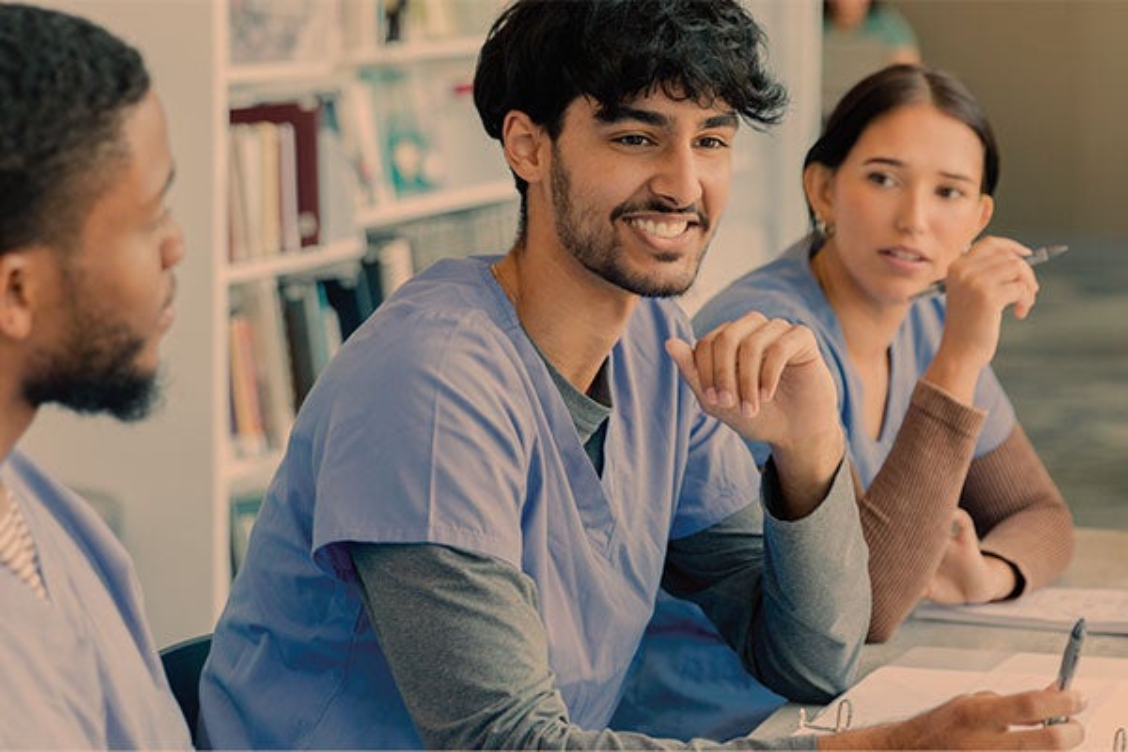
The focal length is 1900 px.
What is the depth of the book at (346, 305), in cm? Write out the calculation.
Edges: (324, 280), (347, 339)
True span ≈ 12.8 cm
Span in pixels = sqrt((347 - 324)^2 + (339 - 280)^2) = 63 px
Distance = focal length * true span / span in pixels = 1900 * 12.8 / 63 = 386.0 cm
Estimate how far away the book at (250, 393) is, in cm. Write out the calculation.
Edges: (234, 314), (252, 454)
True span ≈ 25.8 cm
Span in pixels = sqrt((252 - 234)^2 + (454 - 314)^2) = 141 px
Distance = focal length * true span / span in pixels = 1900 * 25.8 / 141 = 347.7 cm
